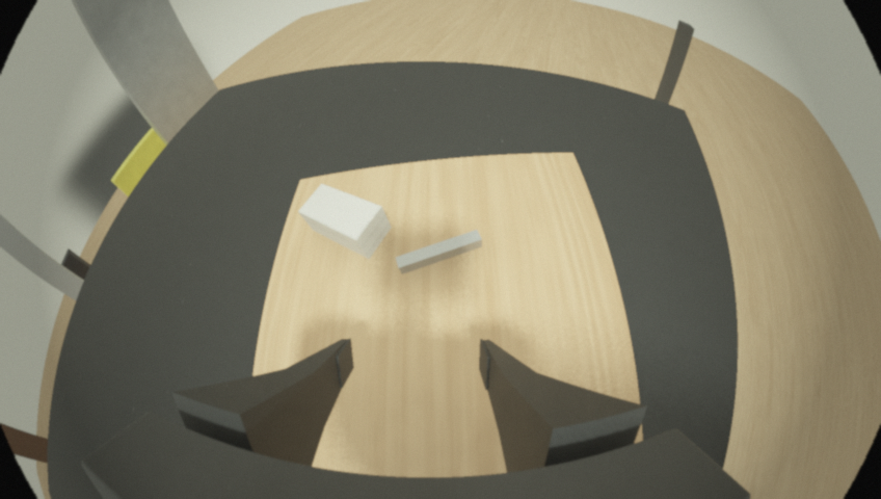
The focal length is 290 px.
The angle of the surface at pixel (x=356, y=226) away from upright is 89 degrees.
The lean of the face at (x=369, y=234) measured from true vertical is 0 degrees.
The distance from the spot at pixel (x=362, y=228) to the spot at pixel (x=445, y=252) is 5.9 centimetres.
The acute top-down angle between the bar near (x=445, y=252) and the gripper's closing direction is 17 degrees.
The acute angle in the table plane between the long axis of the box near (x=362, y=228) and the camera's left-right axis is 29 degrees.
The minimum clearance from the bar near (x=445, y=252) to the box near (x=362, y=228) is 2.3 centimetres.
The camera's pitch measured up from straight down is 31 degrees.
